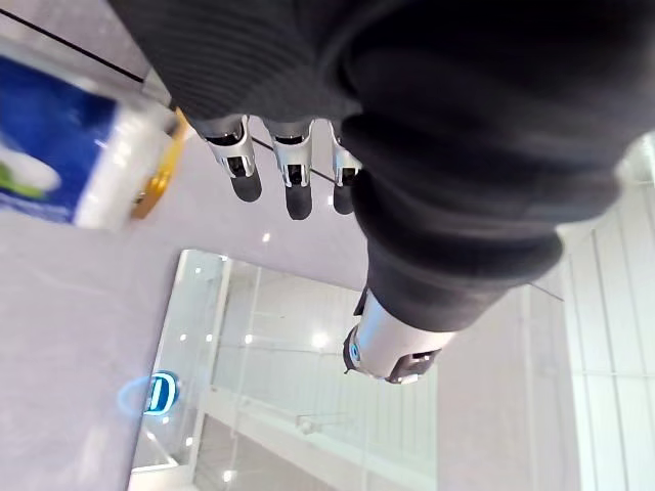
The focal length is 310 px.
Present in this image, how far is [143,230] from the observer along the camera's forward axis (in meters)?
0.35

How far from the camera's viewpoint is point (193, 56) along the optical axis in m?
0.06

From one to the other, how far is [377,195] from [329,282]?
0.47 meters

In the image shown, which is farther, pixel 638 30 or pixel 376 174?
pixel 376 174

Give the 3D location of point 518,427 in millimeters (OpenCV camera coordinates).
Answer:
(522, 484, 887)

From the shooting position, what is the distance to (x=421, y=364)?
0.18 meters

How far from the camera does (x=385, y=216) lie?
3.15 inches

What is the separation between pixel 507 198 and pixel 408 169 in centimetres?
2.0

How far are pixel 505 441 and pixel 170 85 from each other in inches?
41.48

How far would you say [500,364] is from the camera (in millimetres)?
876

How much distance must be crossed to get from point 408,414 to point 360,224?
661mm

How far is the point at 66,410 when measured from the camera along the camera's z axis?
0.940 ft

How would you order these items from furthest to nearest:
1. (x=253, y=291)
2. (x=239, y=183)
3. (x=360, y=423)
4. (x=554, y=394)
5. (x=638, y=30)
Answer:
(x=554, y=394) → (x=360, y=423) → (x=253, y=291) → (x=239, y=183) → (x=638, y=30)

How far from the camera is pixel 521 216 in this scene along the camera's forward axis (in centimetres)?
6.3

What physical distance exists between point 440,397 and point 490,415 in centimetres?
23.0

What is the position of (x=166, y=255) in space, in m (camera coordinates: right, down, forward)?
(-0.198, -0.002, 0.365)

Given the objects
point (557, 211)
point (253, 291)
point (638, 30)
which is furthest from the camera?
point (253, 291)

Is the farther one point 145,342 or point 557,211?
point 145,342

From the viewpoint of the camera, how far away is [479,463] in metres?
0.75

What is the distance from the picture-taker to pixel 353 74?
60 mm

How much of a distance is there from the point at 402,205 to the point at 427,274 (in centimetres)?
2.3

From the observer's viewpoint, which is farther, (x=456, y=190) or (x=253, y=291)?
(x=253, y=291)

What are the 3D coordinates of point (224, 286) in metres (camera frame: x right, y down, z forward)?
(-0.144, 0.039, 0.404)
